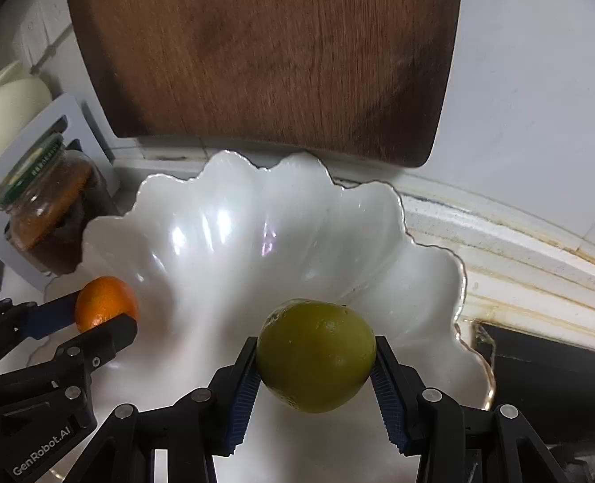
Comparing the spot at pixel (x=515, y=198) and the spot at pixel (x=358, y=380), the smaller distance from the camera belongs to the spot at pixel (x=358, y=380).
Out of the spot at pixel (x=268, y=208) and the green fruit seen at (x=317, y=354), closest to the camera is the green fruit seen at (x=317, y=354).
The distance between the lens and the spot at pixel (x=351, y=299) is 176 millimeters.
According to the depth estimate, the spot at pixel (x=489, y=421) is 52 millimeters from the camera.
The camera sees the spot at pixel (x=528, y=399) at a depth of 117 millimeters.
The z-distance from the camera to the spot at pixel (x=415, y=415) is 59 millimeters.
